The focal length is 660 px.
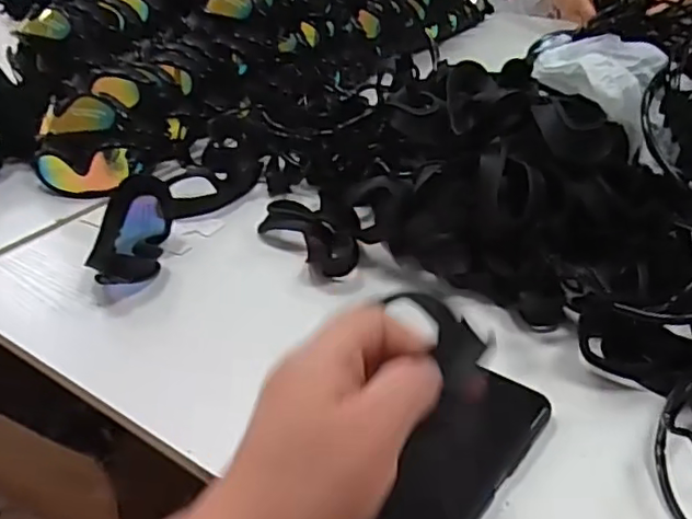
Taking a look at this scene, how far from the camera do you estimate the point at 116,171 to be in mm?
757

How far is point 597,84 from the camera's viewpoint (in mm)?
506

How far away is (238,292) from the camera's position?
0.59 meters

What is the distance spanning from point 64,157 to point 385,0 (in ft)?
1.92

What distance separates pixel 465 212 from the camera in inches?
22.16

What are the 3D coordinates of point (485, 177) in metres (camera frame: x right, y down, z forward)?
(0.117, -0.068, 0.552)

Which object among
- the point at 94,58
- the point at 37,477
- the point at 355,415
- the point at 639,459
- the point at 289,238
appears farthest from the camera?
the point at 37,477

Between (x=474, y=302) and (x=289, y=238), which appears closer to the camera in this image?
(x=474, y=302)

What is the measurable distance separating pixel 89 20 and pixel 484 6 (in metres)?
0.82

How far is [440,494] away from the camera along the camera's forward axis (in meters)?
0.42

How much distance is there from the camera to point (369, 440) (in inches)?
9.88

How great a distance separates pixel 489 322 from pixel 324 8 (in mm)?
595

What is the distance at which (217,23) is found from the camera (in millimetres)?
882

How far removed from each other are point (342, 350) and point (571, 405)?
253mm

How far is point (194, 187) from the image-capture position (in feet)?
2.32

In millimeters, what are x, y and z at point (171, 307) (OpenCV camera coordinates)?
(-153, 42, 578)

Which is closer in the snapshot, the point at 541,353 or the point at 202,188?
the point at 541,353

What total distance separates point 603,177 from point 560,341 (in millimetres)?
136

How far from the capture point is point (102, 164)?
29.28 inches

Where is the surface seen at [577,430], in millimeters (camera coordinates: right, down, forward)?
(154, 114, 438)

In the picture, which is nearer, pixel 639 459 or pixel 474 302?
pixel 639 459

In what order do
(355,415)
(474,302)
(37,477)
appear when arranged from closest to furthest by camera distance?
1. (355,415)
2. (474,302)
3. (37,477)

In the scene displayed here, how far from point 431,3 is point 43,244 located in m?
0.80
